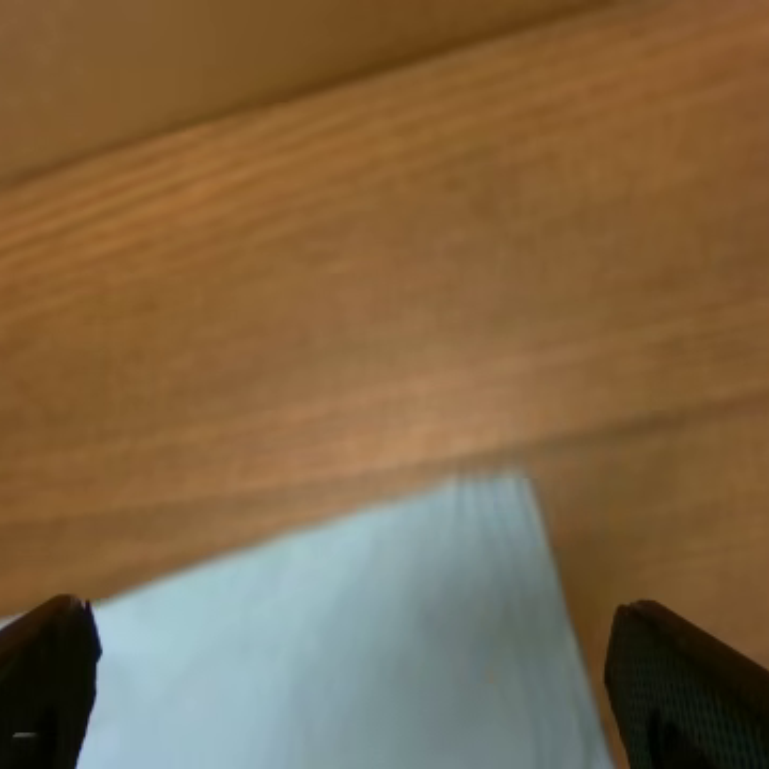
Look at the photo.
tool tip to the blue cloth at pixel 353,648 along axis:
0.115 m
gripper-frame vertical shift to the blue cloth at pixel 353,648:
down 0.120 m
